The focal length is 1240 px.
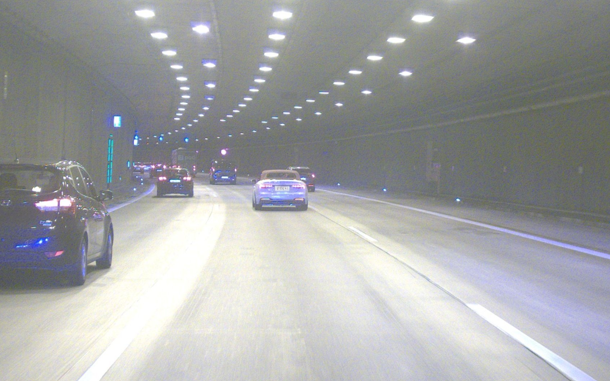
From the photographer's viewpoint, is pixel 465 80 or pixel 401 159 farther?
pixel 401 159

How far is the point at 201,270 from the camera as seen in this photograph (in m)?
18.0

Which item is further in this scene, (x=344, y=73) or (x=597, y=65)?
(x=344, y=73)

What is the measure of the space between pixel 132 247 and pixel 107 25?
11557 mm

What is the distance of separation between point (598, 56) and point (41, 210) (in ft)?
83.2

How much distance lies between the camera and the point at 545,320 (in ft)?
40.6

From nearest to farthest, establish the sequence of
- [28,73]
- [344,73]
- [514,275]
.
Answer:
[514,275]
[28,73]
[344,73]

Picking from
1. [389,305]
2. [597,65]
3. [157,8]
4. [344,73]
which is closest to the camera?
[389,305]

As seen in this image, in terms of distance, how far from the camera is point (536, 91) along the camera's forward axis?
4136cm

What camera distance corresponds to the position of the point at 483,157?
2096 inches

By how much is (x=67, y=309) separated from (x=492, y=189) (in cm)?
3932

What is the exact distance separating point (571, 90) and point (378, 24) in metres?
10.1

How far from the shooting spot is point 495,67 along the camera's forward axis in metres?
41.4

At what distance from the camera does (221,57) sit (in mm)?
42014

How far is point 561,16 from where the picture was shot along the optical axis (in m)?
27.4

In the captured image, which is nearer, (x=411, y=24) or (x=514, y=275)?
(x=514, y=275)

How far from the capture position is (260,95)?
62.6 metres

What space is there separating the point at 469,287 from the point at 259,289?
2.68m

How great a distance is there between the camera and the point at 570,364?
9.63 metres

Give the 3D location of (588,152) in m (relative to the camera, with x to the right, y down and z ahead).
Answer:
(8.58, -1.16, 37.55)

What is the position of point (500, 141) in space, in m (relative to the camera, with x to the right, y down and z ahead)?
(7.90, -1.96, 50.01)

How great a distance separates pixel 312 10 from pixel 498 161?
24.0m

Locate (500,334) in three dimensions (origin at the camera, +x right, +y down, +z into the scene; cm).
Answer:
(177, 131, 1128)
